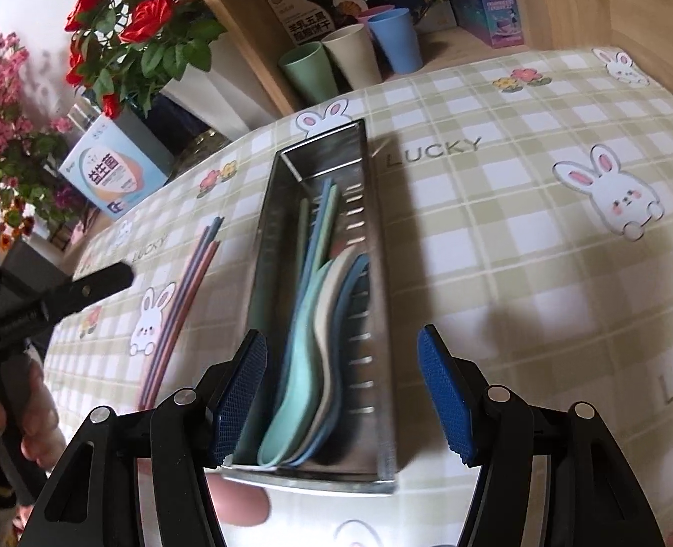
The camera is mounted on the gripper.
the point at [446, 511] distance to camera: 12 centimeters
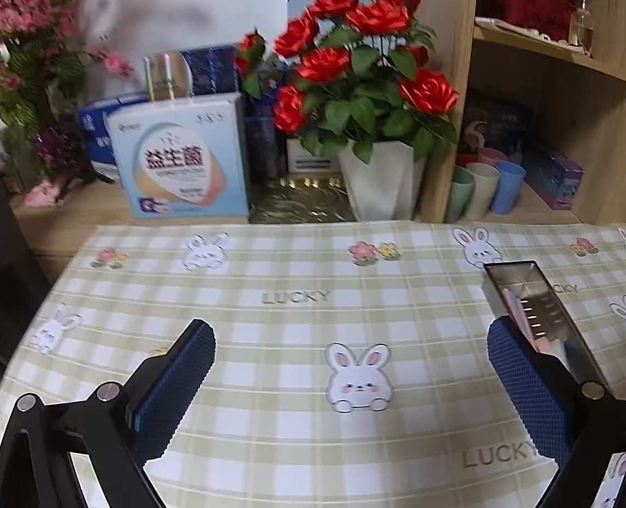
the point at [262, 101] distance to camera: 68 centimeters
